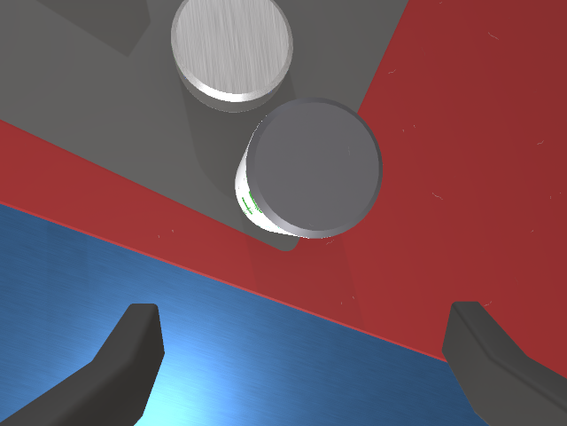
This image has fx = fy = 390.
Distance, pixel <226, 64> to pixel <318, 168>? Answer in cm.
12 cm
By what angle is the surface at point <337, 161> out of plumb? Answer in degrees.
90 degrees
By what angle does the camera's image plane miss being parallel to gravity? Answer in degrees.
80 degrees
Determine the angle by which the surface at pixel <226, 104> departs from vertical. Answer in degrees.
1 degree
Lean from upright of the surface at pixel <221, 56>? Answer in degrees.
90 degrees
